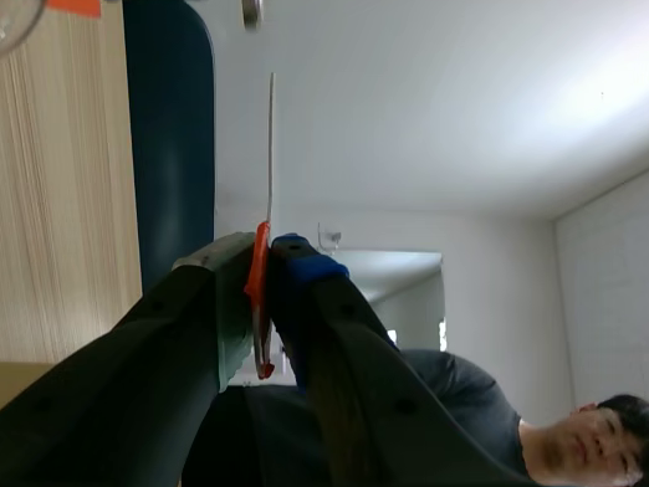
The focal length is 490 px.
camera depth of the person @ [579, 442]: 3.0 feet
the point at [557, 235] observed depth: 9.6 feet
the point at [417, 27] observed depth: 4.5 feet
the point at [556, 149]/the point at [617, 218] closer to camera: The point at [556, 149]
